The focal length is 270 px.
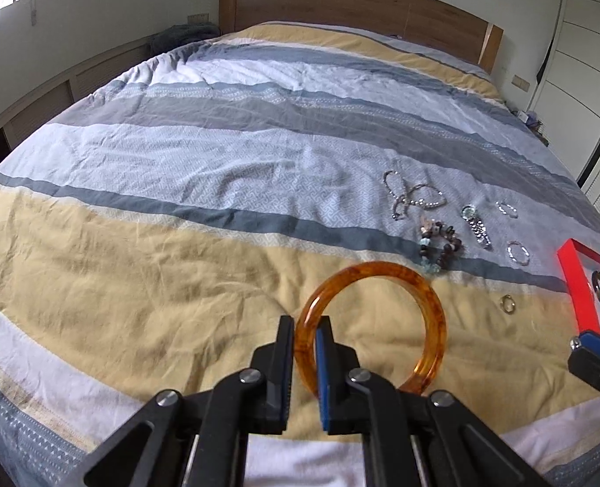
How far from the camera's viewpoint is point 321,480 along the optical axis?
11.8 cm

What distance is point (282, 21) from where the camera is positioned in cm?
112.7

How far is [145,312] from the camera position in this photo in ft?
0.615

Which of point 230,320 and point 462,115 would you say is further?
point 462,115

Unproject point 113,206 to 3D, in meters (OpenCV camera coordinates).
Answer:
(-0.216, -0.045, 0.255)

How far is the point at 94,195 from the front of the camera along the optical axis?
0.263 meters

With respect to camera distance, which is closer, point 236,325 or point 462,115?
point 236,325

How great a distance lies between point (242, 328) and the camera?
0.187m

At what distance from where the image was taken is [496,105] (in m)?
0.935

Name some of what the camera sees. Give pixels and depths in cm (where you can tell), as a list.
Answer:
- wooden headboard (353, 6)
- amber bangle (430, 304)
- striped duvet (156, 230): 24.0 cm

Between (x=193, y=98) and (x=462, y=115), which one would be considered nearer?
(x=193, y=98)

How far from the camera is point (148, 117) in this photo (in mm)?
412

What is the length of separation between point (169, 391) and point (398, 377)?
16.1 cm

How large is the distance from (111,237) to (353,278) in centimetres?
24.2

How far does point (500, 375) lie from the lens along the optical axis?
0.549 feet

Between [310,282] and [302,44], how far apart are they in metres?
1.262

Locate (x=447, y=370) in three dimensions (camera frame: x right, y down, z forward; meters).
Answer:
(0.117, 0.100, 0.173)

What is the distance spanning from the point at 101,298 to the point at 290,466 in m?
0.201
